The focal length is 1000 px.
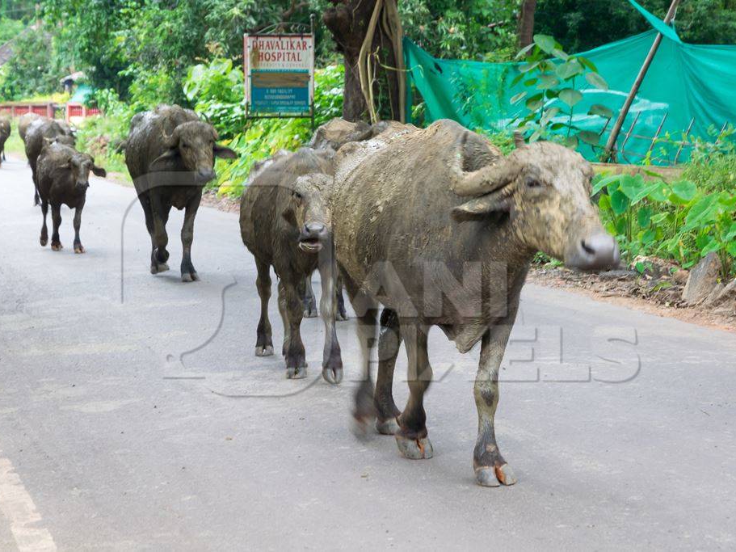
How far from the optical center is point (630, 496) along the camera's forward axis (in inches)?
186

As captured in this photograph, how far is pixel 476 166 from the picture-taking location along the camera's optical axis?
491 cm

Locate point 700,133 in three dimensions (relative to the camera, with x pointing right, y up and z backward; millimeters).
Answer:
(4039, 1725, -12125)

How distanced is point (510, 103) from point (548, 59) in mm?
969

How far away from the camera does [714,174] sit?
10.6m

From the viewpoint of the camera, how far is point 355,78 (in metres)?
13.4

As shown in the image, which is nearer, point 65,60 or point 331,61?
point 331,61

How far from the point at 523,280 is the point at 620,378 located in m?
2.33

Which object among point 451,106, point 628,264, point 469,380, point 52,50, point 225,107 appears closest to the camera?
point 469,380

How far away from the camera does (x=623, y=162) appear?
12.5 metres

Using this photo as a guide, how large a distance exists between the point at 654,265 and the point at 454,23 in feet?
36.5

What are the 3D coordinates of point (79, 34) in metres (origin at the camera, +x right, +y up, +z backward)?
(-8.18, 6.85, -28.31)

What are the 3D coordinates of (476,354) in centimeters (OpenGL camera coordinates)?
(82, -59, -754)

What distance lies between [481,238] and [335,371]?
2445mm

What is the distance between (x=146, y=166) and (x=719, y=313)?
649cm

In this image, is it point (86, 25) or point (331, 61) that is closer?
point (331, 61)

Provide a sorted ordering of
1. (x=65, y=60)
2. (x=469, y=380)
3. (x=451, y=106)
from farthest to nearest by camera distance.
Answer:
(x=65, y=60) → (x=451, y=106) → (x=469, y=380)

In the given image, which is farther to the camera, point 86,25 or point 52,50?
point 52,50

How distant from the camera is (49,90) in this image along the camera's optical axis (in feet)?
172

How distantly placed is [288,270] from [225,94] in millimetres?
15782

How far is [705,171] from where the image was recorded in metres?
10.7

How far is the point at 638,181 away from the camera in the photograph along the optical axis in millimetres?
10115

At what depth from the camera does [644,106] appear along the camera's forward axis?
1255 cm
